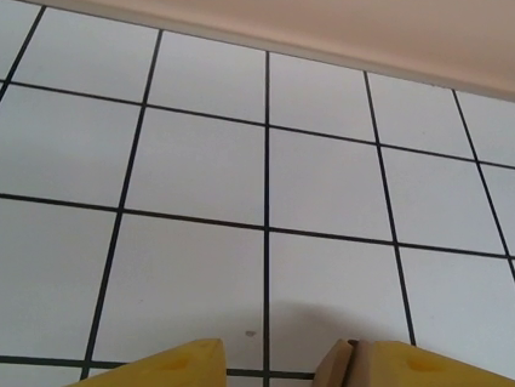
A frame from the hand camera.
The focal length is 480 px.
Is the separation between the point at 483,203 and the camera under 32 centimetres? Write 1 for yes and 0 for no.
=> 0
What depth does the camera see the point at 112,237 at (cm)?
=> That's 31.3 centimetres.
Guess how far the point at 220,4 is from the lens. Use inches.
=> It's about 18.2 inches away.
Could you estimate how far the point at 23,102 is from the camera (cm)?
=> Approximately 36.1 centimetres.
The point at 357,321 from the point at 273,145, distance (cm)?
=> Close to 15.3 centimetres.
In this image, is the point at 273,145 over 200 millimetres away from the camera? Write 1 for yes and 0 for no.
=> 1
